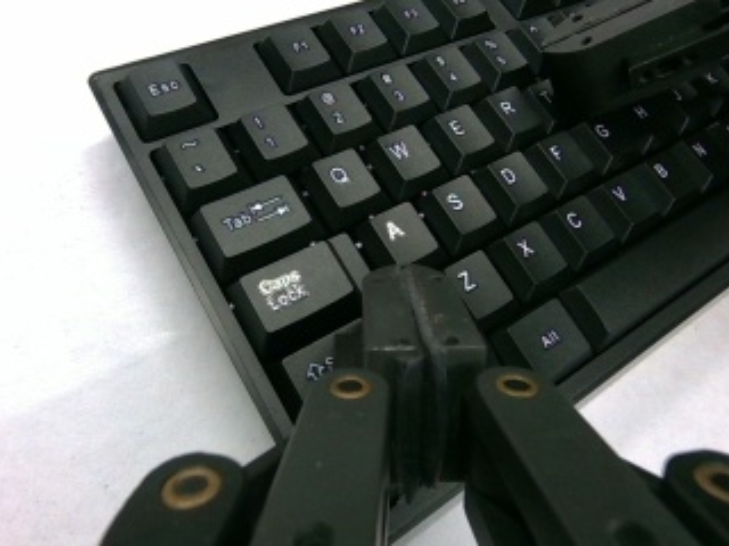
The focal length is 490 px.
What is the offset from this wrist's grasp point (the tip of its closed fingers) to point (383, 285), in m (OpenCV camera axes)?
(-0.006, -0.004, -0.022)

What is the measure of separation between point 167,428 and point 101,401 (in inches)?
0.62

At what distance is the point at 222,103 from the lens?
0.412 feet

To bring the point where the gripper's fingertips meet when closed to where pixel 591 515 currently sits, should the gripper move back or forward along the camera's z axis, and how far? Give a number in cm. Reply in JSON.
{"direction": "back", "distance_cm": 6.7}

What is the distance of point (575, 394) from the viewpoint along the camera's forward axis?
0.382 feet

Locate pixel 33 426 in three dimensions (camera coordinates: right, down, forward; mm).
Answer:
(-70, 33, 103)

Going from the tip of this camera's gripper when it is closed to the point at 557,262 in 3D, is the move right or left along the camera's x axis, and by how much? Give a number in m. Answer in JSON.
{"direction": "right", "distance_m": 0.039}

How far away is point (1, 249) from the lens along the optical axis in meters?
0.117

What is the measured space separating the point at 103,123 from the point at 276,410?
96 millimetres

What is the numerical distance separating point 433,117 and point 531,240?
44 millimetres

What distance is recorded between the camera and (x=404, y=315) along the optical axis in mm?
81

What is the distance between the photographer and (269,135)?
120 millimetres

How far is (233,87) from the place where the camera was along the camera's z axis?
5.04 inches

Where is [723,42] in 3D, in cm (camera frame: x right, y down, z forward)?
(9.3, -6.0, 12.8)

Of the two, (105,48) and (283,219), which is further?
(105,48)

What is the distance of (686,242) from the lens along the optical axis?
0.138 metres

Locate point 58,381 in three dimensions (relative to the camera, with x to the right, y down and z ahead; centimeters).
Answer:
(-6.8, 2.4, 10.8)

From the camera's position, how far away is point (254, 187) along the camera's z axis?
4.51 inches

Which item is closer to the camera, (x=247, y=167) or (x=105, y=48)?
(x=247, y=167)

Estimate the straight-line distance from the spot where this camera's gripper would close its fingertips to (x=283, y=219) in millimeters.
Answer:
34

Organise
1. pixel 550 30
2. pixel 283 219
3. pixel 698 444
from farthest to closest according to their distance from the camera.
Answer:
pixel 550 30, pixel 698 444, pixel 283 219

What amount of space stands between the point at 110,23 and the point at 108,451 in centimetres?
12.7

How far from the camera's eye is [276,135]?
0.396 ft

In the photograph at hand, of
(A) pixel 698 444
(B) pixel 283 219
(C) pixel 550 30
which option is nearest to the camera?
(B) pixel 283 219

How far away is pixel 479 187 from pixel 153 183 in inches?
3.23

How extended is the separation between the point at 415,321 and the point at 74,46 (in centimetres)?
13.7
